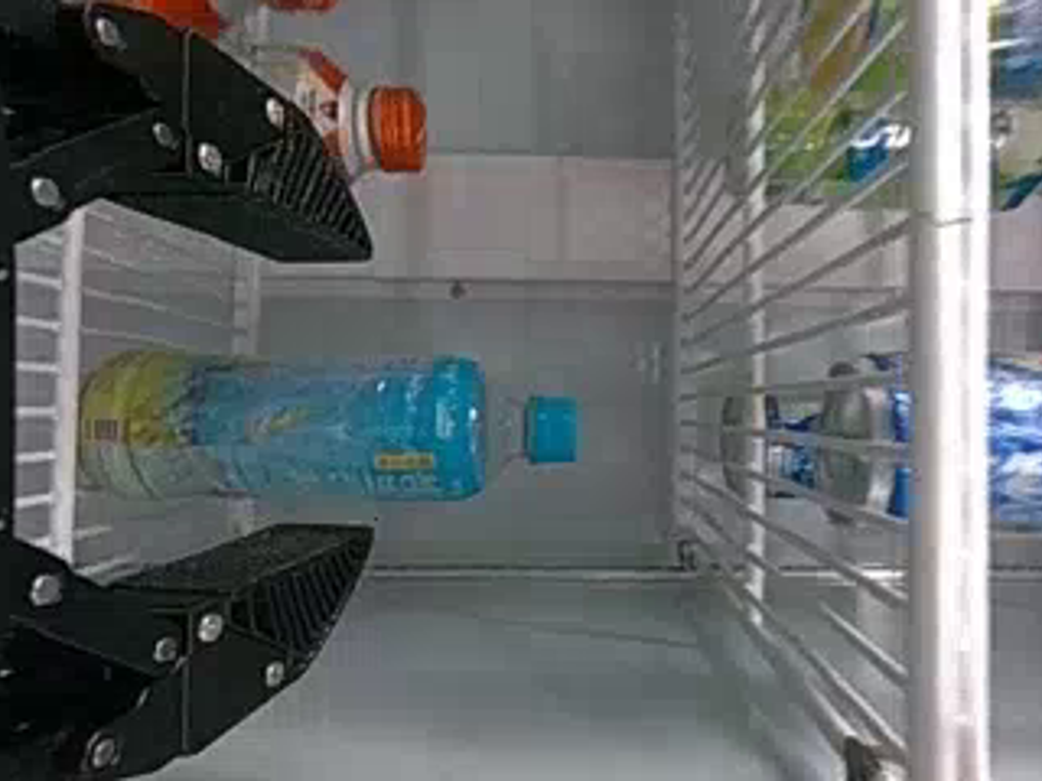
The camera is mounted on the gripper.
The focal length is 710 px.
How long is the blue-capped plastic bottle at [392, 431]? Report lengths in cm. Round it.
21 centimeters
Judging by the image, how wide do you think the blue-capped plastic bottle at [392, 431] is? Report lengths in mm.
56 millimeters
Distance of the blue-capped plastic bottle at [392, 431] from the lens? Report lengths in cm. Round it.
29 centimeters
